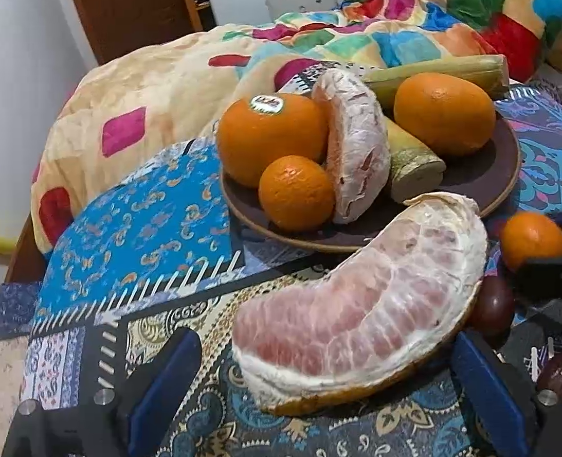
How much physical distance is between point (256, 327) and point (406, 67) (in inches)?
7.91

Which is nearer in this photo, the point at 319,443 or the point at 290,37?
the point at 319,443

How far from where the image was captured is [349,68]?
38.7 cm

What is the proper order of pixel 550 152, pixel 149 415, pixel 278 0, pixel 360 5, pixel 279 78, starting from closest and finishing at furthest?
pixel 149 415, pixel 550 152, pixel 279 78, pixel 360 5, pixel 278 0

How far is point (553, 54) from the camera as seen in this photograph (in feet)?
1.400

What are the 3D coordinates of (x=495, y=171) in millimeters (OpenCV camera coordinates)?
(117, -34, 144)

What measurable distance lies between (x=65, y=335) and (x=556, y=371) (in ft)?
0.888

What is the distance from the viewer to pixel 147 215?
230 mm

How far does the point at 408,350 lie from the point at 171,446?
4.28 inches

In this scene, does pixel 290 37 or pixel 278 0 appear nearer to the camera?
pixel 290 37

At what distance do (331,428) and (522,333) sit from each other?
0.290ft

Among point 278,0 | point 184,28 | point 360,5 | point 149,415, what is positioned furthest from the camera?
point 184,28

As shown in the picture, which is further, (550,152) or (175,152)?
(175,152)

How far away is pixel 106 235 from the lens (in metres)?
0.230

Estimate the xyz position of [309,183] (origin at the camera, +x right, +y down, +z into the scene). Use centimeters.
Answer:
(1.2, -2.0, 13.9)

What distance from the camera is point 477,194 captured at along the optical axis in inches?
5.43

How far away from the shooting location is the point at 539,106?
20.2 centimetres

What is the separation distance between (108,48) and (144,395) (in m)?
2.790

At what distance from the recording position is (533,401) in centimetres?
5.2

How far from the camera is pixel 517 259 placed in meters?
0.103

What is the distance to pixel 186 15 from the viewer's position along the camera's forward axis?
193.7 cm

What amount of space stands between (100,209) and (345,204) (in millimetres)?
228

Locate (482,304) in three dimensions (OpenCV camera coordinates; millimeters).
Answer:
(75, 29, 100)
